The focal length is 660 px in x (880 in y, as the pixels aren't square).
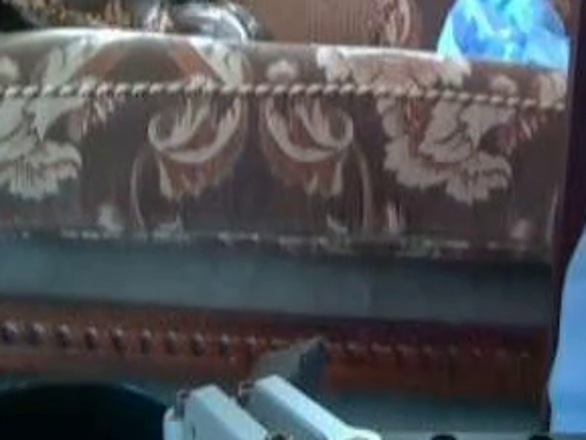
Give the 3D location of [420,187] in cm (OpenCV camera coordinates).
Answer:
(18.4, -3.4, 93.0)

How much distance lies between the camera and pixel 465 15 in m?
1.30

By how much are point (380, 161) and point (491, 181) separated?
163 mm

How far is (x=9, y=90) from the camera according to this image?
1.00m

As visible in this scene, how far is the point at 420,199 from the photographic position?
0.93 meters

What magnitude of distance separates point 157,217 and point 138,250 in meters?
0.11

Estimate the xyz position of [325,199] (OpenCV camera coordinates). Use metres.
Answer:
(0.050, -0.022, 0.948)

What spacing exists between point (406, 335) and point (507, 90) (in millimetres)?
336

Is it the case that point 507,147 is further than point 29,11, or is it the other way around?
point 29,11

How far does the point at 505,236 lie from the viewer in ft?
3.01

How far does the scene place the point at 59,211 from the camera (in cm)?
100.0

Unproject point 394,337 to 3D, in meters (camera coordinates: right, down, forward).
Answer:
(0.165, 0.141, 1.056)

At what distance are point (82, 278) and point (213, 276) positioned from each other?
19.8cm

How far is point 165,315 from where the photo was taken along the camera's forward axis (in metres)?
1.10

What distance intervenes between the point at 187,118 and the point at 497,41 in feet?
2.06

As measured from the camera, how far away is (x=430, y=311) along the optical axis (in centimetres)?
105.0

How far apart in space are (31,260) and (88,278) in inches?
3.29

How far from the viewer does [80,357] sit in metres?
1.11

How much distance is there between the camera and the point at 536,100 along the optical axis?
91.9 centimetres

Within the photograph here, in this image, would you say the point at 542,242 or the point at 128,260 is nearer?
the point at 542,242
